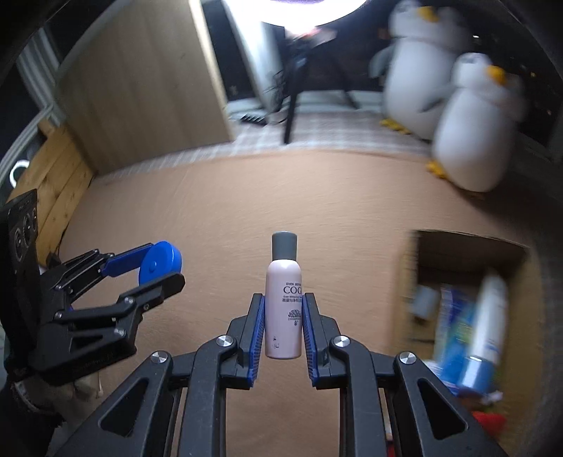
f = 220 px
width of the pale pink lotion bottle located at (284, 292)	1.9 centimetres.
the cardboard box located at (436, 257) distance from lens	17.8 centimetres.
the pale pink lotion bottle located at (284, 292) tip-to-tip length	7.0 centimetres.
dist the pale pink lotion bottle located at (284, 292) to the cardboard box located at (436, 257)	16.9 centimetres.
